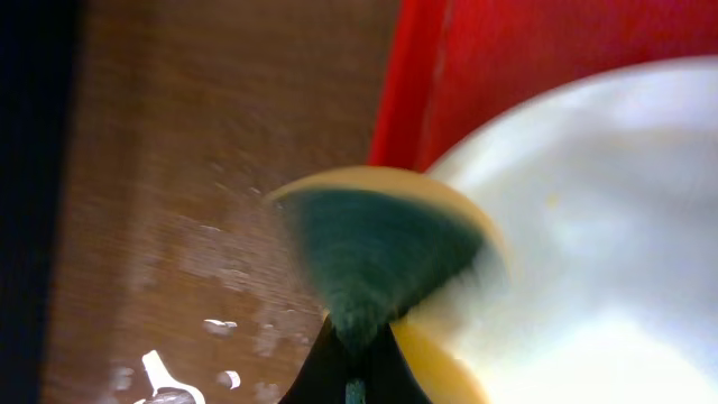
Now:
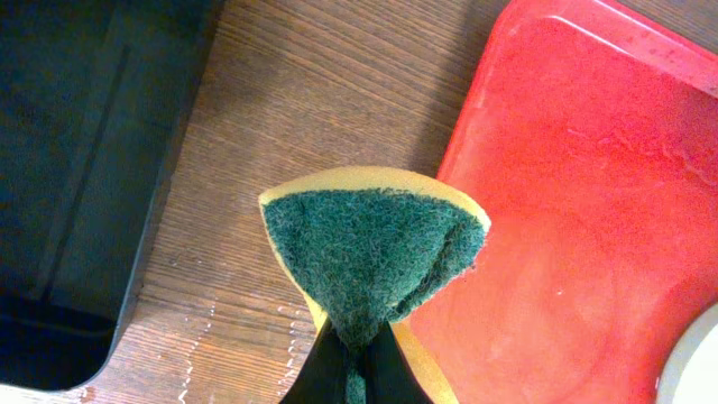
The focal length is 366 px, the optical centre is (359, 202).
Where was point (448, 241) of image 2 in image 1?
moved
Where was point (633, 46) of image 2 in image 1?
out of view
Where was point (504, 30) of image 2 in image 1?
out of view
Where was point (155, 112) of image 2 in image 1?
[32, 177]
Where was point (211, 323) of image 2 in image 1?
out of view
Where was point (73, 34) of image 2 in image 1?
out of view
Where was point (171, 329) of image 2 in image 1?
out of view
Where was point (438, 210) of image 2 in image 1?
moved
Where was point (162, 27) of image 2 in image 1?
[29, 78]
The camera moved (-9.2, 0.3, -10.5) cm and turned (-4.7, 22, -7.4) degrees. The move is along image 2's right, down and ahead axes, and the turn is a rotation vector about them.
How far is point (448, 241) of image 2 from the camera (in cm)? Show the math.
In image 1: it moved, so can't triangulate
Depth ≈ 8.7 cm
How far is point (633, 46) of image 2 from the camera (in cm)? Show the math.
In image 1: out of view, so can't triangulate
Depth ≈ 24.4 cm
